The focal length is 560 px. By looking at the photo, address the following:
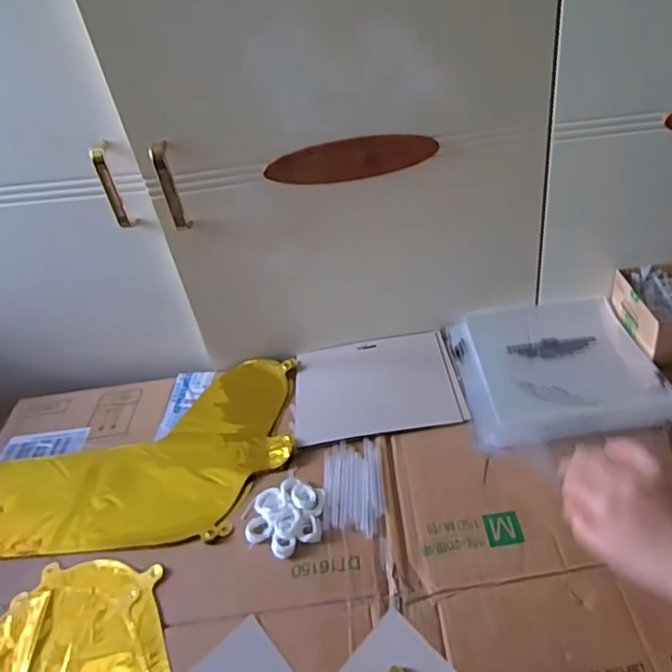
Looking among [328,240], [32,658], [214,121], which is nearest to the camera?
[32,658]

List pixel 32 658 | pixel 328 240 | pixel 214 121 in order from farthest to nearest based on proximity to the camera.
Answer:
pixel 328 240
pixel 214 121
pixel 32 658

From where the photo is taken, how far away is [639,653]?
459 mm

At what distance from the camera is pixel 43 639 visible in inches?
21.54

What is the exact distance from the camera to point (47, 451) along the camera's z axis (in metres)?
0.723

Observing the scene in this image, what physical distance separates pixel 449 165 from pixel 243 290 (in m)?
0.316

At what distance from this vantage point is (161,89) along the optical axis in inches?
23.84

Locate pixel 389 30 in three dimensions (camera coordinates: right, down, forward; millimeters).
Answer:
(70, -402, 685)

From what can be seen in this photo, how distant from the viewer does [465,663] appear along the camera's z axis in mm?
479

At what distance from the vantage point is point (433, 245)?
75.3 cm

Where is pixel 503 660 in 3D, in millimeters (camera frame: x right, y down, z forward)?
(138, 260, 475)

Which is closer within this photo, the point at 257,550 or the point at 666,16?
the point at 257,550

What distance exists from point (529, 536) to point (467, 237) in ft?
1.267

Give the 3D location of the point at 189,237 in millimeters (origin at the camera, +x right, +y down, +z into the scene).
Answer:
(-169, -118, 656)

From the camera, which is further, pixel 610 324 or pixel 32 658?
pixel 610 324

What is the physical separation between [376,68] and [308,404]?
45.1cm

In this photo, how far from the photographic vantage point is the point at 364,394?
0.710 m

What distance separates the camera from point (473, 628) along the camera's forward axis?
494 millimetres

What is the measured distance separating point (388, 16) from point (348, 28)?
55 mm

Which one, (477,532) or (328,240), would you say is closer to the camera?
(477,532)

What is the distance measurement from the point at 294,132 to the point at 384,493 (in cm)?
46.2

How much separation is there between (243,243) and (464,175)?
303 millimetres

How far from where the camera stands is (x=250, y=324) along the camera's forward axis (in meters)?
0.751
